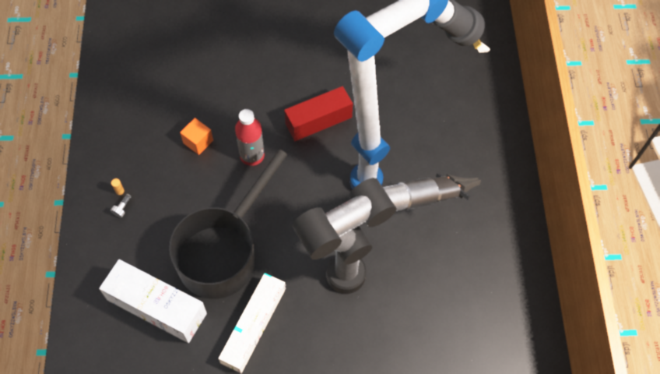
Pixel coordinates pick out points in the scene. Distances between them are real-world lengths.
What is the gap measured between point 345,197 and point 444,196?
0.29 m

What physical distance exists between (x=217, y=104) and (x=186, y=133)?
13.1cm

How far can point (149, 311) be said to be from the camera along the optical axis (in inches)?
65.73

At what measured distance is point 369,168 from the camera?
1777 millimetres

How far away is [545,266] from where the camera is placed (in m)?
1.80

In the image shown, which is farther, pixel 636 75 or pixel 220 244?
pixel 636 75

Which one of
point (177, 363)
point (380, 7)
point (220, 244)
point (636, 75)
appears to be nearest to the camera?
point (177, 363)

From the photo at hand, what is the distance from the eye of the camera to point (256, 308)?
67.34 inches

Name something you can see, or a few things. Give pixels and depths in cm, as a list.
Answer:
- box (252, 323): 169.7 cm

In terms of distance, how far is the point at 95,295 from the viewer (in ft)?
5.77

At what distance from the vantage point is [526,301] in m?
1.77

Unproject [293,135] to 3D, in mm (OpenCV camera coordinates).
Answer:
(-82, -118, 1912)

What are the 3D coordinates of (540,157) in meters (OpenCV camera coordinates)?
(0.473, -0.066, 1.883)

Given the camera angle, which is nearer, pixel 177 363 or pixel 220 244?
pixel 177 363

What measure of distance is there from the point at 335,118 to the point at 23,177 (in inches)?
56.00

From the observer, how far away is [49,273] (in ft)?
8.91

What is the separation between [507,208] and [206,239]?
26.17 inches

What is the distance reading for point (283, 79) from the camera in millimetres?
2004
